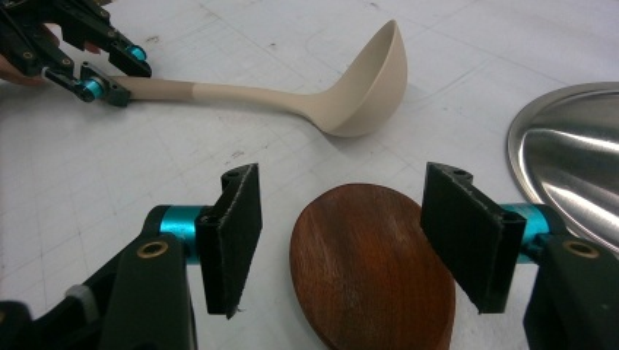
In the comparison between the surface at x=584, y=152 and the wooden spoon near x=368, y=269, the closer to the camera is the wooden spoon near x=368, y=269.
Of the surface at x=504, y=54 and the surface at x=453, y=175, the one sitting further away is the surface at x=504, y=54.
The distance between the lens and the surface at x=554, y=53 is 24 cm.
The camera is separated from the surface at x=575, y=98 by 20 cm.
